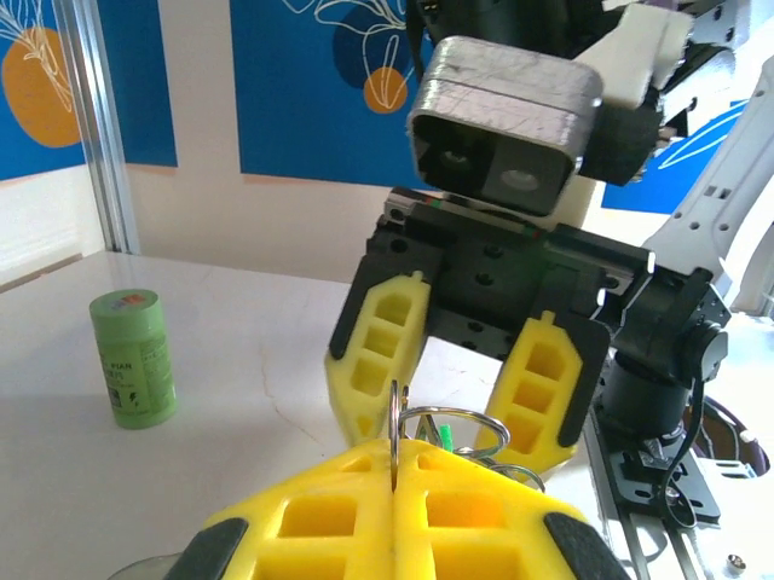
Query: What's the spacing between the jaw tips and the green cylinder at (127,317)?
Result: 12.8 in
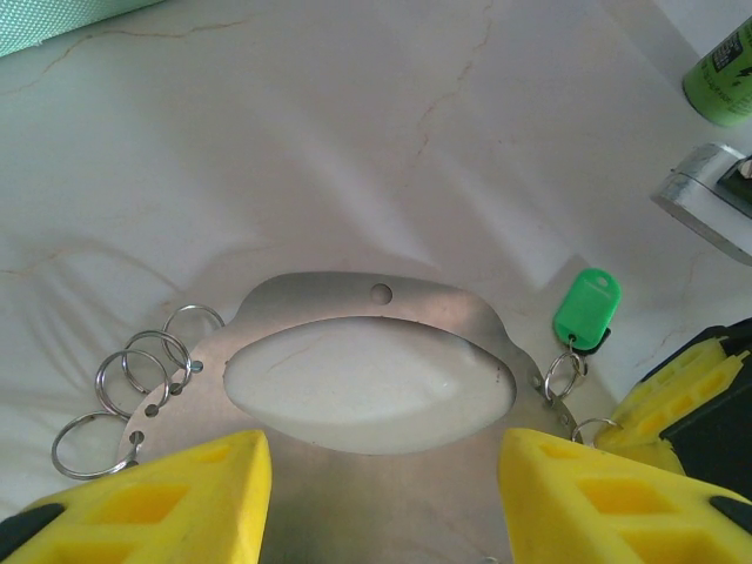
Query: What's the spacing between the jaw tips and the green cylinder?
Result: 13.1 in
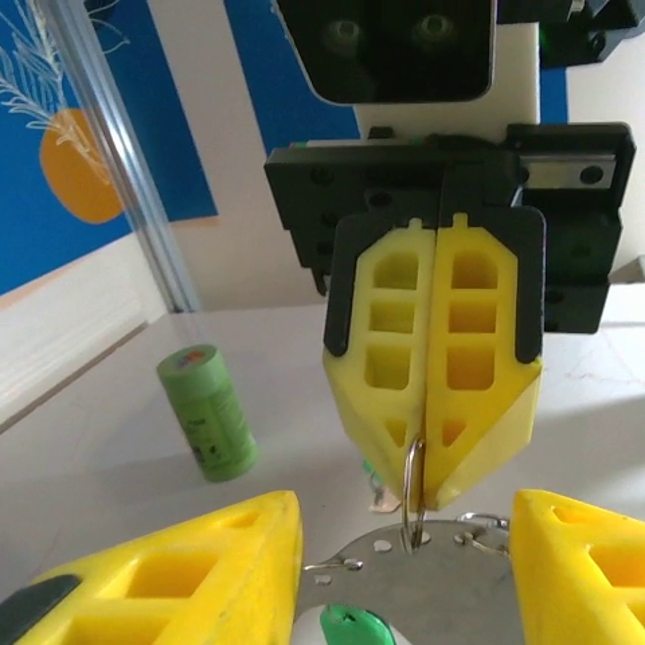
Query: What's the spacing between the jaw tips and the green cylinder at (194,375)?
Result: 13.6 in
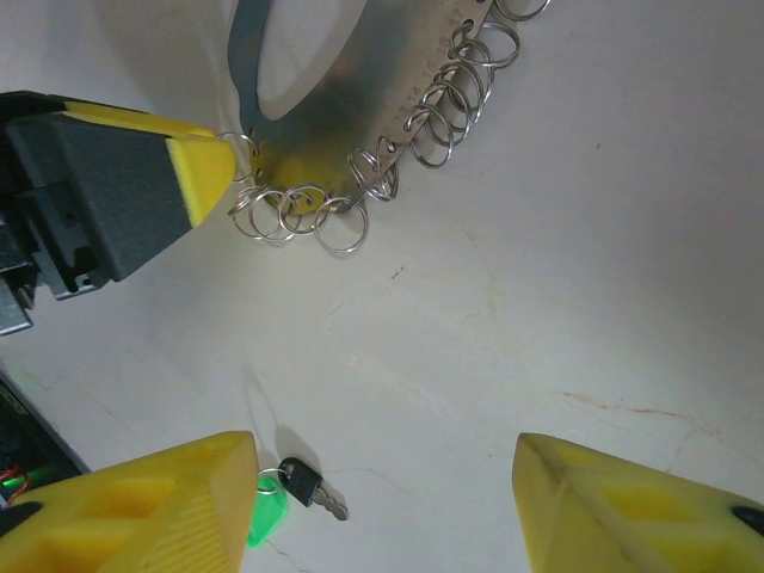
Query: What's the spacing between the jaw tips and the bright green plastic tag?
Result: 6.4 in
